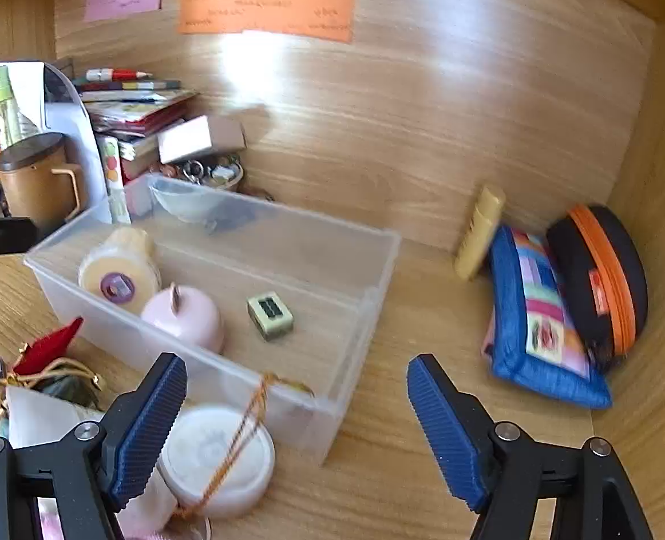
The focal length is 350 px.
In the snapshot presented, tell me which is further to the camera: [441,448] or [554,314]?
[554,314]

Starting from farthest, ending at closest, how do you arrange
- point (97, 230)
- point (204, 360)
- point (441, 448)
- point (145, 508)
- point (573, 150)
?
point (573, 150) → point (97, 230) → point (204, 360) → point (145, 508) → point (441, 448)

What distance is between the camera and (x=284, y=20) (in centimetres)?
29.9

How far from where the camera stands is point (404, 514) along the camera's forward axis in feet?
0.583

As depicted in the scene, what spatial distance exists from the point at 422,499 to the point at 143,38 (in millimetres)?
550

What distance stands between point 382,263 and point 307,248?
6.5cm

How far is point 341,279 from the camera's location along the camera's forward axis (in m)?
0.310

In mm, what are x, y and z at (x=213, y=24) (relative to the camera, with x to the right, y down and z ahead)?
(-125, -279, 313)

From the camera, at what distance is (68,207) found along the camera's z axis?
321 millimetres

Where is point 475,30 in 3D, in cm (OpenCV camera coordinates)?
(14.3, -22.5, 26.1)

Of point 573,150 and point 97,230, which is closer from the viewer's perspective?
point 97,230

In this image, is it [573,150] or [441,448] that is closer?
[441,448]

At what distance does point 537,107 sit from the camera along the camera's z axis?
0.284 metres

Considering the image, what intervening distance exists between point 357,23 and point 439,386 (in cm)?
33.6

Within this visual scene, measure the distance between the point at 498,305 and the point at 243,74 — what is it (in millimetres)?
350

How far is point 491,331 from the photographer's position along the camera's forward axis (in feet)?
0.946

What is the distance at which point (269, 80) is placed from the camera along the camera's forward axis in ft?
1.129

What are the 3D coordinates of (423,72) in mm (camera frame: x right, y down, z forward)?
(93, -192, 302)

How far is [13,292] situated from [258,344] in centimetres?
26.8

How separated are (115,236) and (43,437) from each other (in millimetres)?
182

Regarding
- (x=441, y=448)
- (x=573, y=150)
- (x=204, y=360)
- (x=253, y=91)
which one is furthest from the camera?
(x=253, y=91)

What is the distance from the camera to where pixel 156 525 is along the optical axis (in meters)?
0.119

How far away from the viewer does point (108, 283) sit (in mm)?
231
